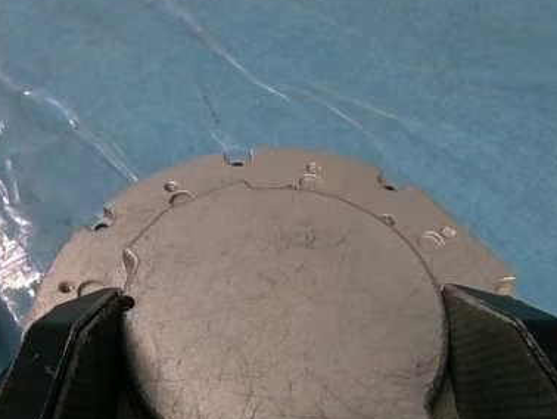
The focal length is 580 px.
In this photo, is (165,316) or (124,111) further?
(124,111)

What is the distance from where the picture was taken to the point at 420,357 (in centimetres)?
9.2

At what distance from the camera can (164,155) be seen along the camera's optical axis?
7.10 inches

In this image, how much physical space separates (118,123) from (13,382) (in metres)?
0.136

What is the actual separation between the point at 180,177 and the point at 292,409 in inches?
2.22

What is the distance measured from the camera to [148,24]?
21.5 cm

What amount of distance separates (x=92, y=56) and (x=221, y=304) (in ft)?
0.474

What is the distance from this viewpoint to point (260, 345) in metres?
0.091

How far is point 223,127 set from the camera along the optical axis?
183mm

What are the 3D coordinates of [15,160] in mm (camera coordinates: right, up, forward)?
(-85, 16, 182)

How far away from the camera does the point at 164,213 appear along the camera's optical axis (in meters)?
0.110

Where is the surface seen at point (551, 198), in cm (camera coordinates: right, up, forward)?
(6.9, 0.3, 15.6)

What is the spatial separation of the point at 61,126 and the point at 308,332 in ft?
0.437

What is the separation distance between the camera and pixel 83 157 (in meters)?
0.184

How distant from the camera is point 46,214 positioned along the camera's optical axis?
0.171m

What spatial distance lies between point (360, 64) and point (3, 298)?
0.129 m

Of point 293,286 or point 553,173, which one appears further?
point 553,173

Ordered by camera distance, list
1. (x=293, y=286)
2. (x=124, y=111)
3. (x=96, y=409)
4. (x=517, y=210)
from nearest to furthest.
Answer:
(x=96, y=409) → (x=293, y=286) → (x=517, y=210) → (x=124, y=111)

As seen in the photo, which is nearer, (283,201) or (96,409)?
(96,409)

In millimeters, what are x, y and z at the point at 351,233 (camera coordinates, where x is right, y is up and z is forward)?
(13, -4, 106)

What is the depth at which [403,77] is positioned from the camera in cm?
18.6

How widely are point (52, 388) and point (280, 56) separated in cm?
15.2

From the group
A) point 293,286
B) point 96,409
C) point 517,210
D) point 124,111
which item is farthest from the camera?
point 124,111
